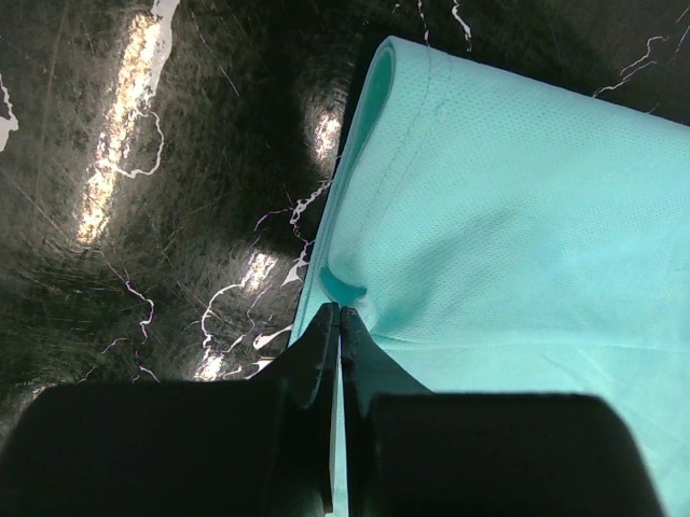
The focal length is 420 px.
depth of the spot at 430,128 = 13.0 cm
camera-to-cloth at pixel 506,215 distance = 16.2 cm
farther from viewpoint the spot at 280,91 vs the spot at 154,285 = The spot at 154,285
the spot at 249,224 farther than the spot at 212,67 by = 2.7 cm
the spot at 557,387 camera depth = 23.4 cm
depth to the spot at 595,311 = 20.3 cm
